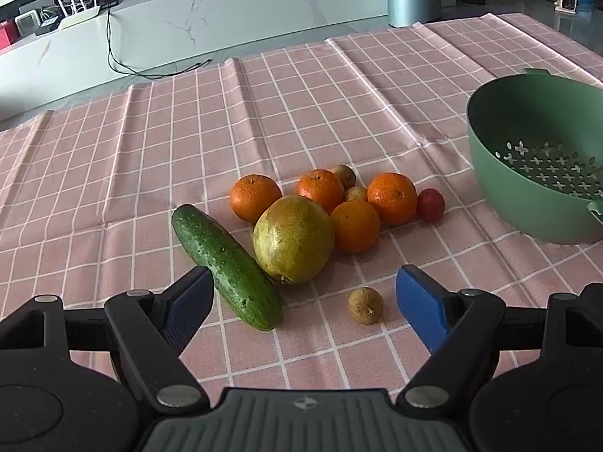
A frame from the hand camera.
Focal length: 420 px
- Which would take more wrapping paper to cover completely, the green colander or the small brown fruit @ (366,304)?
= the green colander
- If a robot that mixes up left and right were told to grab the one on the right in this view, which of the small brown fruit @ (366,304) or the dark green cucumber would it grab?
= the dark green cucumber
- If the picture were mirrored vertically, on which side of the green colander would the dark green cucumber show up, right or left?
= left
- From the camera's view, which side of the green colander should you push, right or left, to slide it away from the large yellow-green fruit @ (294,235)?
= left
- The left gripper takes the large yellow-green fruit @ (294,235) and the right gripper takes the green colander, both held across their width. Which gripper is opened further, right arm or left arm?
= right arm
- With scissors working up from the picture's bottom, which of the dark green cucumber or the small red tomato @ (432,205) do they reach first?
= the dark green cucumber
